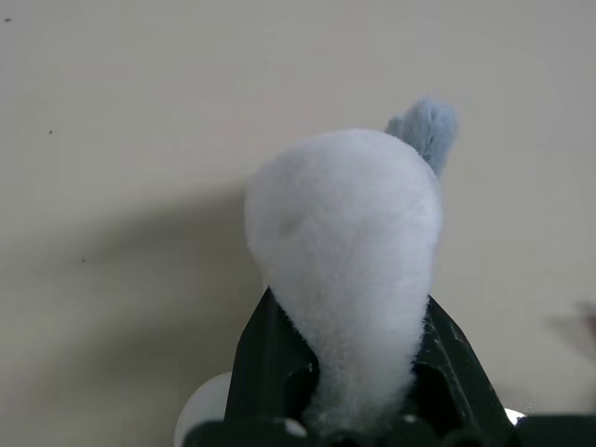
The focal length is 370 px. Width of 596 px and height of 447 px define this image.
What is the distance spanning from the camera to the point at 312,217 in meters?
0.066

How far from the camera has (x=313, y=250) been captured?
64mm

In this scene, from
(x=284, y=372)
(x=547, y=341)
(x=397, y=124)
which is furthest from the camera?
(x=547, y=341)

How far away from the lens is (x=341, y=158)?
69mm

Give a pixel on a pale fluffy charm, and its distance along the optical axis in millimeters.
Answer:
(345,224), 62 millimeters

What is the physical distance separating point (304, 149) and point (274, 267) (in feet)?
0.084

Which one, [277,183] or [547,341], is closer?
[277,183]

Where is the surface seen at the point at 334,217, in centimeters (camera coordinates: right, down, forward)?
(0.6, -0.2, 6.3)

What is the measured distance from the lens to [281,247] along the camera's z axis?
0.069 metres

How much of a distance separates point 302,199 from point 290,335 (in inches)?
0.98

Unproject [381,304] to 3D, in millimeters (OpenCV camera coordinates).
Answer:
(13, 12, 59)

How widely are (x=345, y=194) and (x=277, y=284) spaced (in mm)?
21

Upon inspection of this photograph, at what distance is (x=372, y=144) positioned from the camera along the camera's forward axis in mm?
71

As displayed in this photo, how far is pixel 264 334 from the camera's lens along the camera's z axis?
65 millimetres

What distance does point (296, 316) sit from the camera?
0.065 m

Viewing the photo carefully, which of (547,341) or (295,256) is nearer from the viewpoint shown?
(295,256)

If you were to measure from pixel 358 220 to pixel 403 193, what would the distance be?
1.0 centimetres

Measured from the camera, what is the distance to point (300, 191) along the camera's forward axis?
70mm
